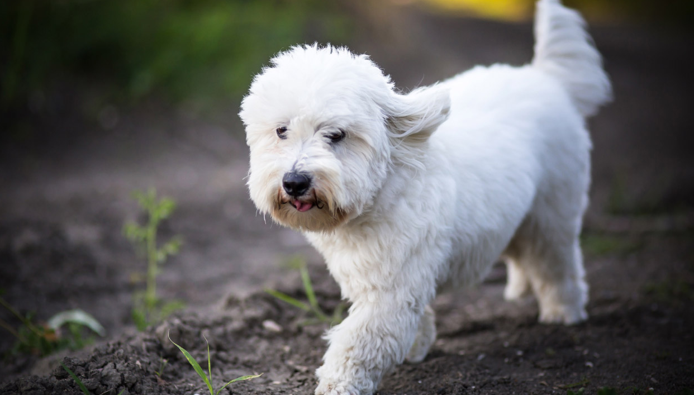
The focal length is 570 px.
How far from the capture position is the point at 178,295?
16.4 ft

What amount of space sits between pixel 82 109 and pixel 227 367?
5945 millimetres

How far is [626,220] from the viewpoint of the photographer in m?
6.54

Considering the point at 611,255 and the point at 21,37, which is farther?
the point at 21,37

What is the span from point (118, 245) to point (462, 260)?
368 cm

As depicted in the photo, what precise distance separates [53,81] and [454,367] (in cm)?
713

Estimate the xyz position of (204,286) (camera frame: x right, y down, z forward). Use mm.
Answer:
(-1303, 814, 5214)

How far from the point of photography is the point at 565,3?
17.8 meters

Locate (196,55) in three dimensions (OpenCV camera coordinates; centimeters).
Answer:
(-237, -225, 896)

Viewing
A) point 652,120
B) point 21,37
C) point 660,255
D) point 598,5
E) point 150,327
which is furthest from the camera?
point 598,5

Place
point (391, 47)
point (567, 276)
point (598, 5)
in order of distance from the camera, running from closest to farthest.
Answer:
1. point (567, 276)
2. point (391, 47)
3. point (598, 5)

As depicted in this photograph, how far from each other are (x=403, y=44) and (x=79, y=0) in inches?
257

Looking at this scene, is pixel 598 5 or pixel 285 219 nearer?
pixel 285 219

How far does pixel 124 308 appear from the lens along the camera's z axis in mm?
4726

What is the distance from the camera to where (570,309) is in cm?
414

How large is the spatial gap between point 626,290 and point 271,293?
296 centimetres

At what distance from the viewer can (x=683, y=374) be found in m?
3.14

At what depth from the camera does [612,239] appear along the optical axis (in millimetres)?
5892

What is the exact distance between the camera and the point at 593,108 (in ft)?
13.9

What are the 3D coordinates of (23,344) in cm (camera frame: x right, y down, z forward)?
(-214, 97, 376)

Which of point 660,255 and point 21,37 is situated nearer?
point 660,255

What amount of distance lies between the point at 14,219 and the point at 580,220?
5.01 meters

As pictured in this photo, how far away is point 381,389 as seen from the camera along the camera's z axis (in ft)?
10.3
